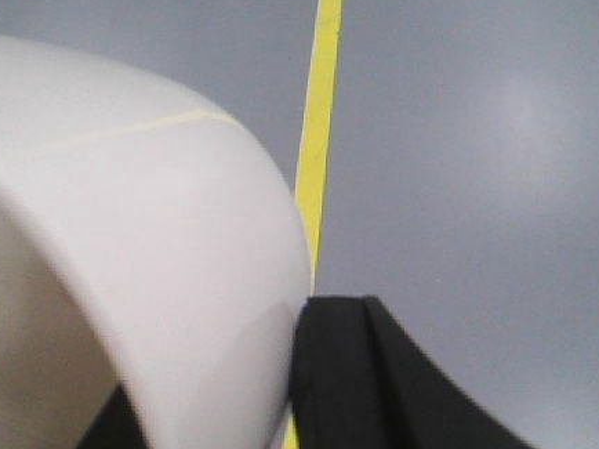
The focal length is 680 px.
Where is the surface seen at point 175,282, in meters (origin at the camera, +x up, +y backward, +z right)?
(-0.008, -0.090, -0.016)

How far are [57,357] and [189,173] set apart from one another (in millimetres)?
85

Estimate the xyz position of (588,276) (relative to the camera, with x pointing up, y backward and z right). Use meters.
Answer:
(-0.084, -1.187, 0.478)

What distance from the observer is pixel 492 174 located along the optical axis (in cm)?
126.5

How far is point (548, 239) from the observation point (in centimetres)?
121.1

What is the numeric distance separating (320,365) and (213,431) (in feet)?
0.070

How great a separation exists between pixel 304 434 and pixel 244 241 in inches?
1.23

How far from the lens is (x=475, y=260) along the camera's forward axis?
1.192m

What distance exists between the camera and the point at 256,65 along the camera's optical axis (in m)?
1.423

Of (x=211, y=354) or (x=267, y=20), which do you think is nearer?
(x=211, y=354)

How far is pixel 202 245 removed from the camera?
0.098 meters

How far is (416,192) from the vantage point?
1255mm

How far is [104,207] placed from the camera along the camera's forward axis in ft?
0.278

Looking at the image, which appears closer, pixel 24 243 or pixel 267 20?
pixel 24 243

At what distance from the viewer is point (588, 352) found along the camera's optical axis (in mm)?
1142

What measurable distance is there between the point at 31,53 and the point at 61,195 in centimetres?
3.6

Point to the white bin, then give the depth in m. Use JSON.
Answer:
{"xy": [102, 199], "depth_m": 0.085}

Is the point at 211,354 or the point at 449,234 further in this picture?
the point at 449,234
